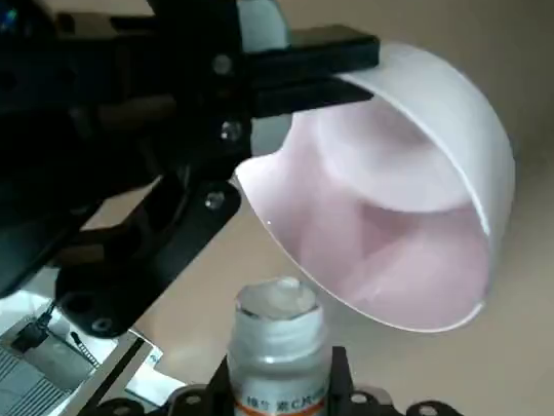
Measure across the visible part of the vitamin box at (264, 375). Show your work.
Real size ≈ 3.0 cm
Edges: (229, 375), (328, 375)
Apparent size = 328 - 229 = 99 px
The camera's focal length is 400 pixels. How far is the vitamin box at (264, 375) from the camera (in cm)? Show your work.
Depth = focal length * real size / apparent size = 400 * 3.0 / 99 = 12.1 cm
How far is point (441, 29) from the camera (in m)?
0.32
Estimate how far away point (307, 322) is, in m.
0.11
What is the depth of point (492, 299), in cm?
42.8
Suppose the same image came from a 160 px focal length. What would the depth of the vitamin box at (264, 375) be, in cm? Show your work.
Depth = focal length * real size / apparent size = 160 * 3.0 / 99 = 4.8 cm
